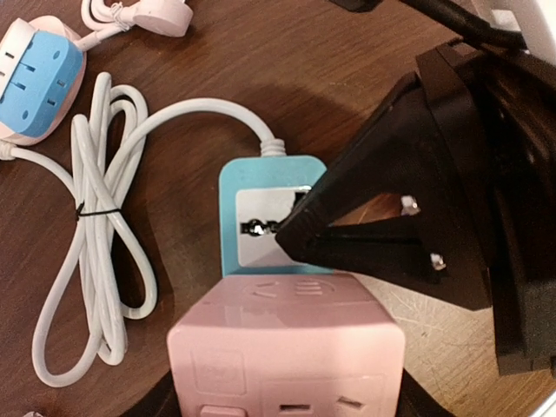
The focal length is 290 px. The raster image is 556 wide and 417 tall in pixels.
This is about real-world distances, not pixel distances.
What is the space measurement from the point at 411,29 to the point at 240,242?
0.178 m

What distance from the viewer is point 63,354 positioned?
16.5 centimetres

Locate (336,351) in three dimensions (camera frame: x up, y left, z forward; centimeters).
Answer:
(-3.0, -1.2, 6.1)

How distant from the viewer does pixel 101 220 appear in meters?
0.140

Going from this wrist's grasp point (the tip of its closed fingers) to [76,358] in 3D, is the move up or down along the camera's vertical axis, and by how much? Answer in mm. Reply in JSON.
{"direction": "down", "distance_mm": 54}

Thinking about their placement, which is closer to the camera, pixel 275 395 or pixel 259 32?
pixel 275 395

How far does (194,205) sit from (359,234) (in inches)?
3.86

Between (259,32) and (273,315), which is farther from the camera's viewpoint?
(259,32)

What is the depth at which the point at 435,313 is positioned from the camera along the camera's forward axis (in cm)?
15.9

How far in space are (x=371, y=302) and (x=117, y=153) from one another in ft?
0.502

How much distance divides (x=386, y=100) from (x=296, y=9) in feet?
0.435

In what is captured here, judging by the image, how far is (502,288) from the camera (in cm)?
5.8

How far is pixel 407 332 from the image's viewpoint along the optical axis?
0.160 metres

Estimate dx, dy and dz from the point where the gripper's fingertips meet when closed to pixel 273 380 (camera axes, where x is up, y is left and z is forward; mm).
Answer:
(15, 4, -32)

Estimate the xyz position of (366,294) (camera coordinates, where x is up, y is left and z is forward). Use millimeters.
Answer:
(-24, -25, 86)

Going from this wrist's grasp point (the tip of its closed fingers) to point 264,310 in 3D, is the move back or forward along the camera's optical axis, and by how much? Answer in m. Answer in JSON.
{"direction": "back", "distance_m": 0.018}

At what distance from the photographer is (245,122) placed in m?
0.146

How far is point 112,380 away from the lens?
0.164 meters

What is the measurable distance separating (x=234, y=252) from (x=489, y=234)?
9.8cm

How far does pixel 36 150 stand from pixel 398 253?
0.250 m

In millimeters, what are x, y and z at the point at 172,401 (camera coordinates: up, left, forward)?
(-48, 29, 61)

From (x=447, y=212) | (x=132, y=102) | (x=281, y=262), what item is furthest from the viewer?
(x=132, y=102)

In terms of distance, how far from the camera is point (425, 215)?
6.4cm

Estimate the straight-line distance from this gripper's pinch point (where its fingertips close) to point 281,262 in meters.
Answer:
0.045

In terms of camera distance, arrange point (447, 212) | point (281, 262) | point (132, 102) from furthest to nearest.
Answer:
1. point (132, 102)
2. point (281, 262)
3. point (447, 212)

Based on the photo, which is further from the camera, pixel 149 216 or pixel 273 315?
pixel 149 216

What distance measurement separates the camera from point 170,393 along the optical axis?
0.062 m
